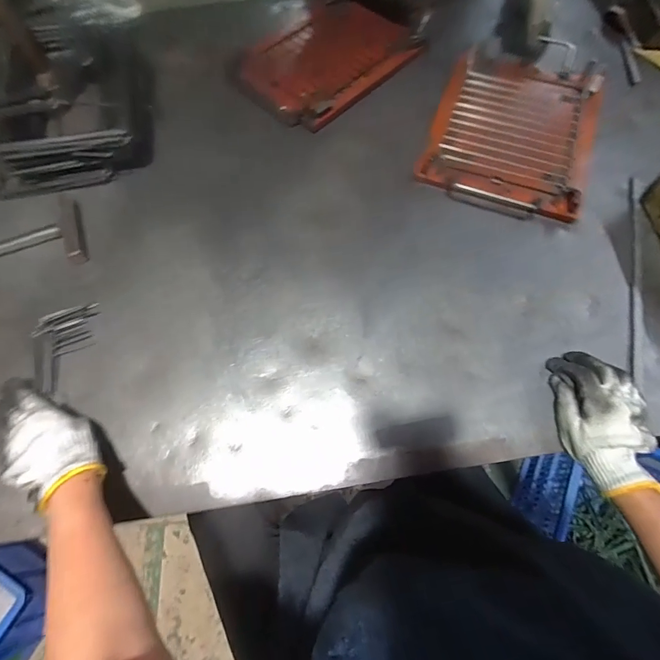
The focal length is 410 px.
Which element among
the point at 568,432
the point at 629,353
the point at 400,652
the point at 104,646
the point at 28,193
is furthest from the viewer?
the point at 28,193

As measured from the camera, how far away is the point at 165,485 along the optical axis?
1.562 ft

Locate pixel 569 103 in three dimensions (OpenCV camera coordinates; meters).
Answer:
(0.394, -0.372, 0.667)

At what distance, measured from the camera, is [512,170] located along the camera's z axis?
61.5 cm

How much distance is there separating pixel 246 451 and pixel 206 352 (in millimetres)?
138

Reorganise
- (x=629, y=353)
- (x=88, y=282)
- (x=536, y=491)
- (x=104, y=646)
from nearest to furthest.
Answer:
1. (x=104, y=646)
2. (x=629, y=353)
3. (x=88, y=282)
4. (x=536, y=491)

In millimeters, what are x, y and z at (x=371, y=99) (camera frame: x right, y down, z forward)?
(68, -378, 665)

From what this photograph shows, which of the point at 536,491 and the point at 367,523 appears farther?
the point at 536,491

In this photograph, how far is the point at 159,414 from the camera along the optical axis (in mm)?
511

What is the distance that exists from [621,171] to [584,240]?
162 millimetres

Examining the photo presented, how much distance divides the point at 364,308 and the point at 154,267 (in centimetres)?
30.9

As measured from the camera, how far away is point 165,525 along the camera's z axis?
1.094m

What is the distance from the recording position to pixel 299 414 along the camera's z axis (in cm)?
51.0

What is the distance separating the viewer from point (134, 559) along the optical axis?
105.3 cm

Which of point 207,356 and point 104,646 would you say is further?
point 207,356

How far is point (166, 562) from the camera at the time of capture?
1071mm

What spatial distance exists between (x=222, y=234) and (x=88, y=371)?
0.856 ft

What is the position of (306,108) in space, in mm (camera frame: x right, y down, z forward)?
(-39, -363, 663)

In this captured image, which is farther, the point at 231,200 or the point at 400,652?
the point at 231,200

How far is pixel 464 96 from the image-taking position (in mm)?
686

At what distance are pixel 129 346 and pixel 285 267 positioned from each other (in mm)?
238

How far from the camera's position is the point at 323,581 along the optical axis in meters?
0.485

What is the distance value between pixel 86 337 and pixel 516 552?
55.1 cm
